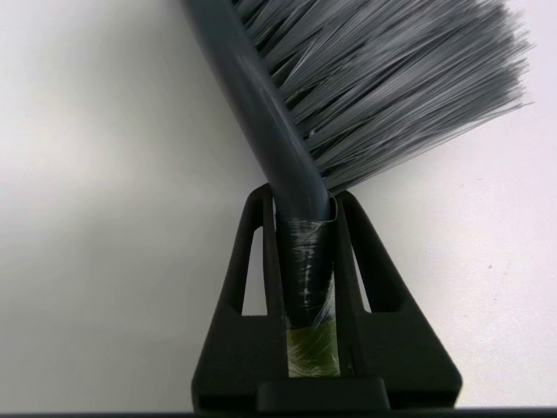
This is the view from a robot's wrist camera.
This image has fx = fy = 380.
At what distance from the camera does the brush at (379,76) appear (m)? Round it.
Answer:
Estimated at 0.11 meters.
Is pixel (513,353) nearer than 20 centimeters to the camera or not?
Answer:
Yes
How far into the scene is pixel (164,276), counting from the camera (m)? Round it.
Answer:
0.14 meters.
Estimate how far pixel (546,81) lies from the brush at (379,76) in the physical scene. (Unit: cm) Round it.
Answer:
9 centimeters or so.
